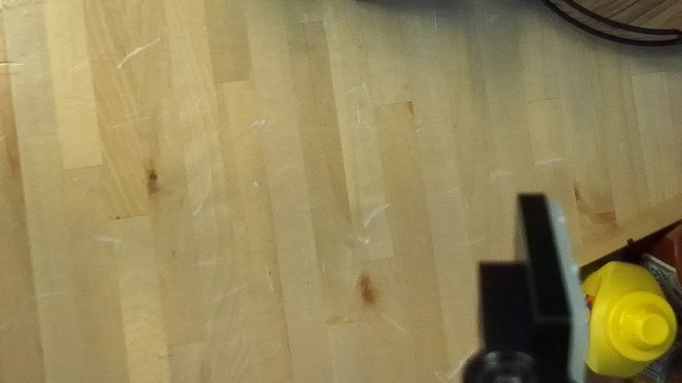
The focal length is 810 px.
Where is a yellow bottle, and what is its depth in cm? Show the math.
Location: (631, 326)
Edge pixels: (626, 263), (634, 374)
Span in pixels = √((634 - 626)² + (374 - 263)²) = 111 px
Real span ≈ 6.5 cm
Distance = focal length · real span / span in pixels = 810 · 6.5 / 111 = 47.4 cm
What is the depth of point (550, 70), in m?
0.62
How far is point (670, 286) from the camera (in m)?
0.51
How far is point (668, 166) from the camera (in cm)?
62.0
